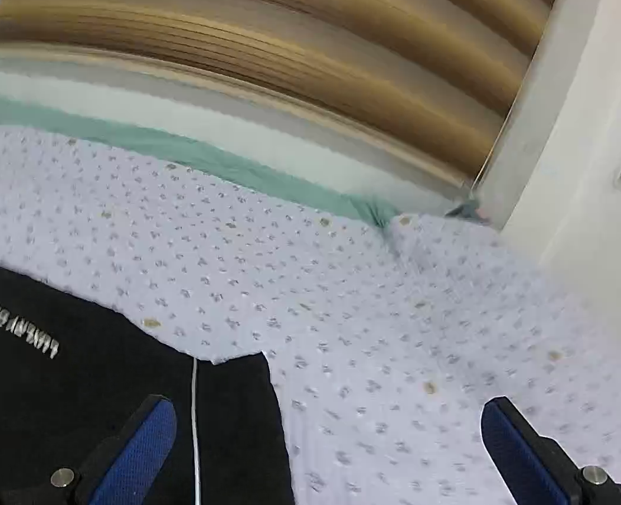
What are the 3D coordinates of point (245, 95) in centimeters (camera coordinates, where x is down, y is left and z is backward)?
(-37.7, 15.7, -81.6)

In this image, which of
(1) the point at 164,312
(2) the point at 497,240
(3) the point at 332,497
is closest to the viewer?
(3) the point at 332,497

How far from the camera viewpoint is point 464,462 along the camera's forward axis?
327 millimetres

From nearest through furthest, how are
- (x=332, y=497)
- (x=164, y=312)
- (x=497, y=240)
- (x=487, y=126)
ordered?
(x=332, y=497) < (x=164, y=312) < (x=497, y=240) < (x=487, y=126)

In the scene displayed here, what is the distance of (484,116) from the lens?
0.91 m

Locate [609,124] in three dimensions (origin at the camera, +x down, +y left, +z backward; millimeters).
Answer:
(-397, -809, -724)

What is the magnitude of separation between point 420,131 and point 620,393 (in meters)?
0.77

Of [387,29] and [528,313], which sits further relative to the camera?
[387,29]

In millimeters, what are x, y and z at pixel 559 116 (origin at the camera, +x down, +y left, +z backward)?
(-387, -642, -762)

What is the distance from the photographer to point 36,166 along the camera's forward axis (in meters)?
0.53

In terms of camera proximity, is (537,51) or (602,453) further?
(537,51)

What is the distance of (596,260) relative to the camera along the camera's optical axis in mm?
732

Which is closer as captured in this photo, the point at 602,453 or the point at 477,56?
the point at 602,453

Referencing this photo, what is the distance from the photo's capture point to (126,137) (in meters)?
0.74

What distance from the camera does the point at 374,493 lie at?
10.70 inches

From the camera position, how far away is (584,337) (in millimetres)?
452

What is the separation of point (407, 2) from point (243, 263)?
781mm

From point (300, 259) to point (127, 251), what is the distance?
27.7cm

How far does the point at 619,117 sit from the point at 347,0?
0.78 m

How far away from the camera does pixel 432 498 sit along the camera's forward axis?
28.0 cm

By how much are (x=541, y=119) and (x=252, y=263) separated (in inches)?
32.84

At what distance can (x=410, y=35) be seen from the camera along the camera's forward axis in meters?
0.80

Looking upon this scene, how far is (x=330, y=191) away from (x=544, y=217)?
0.61 m
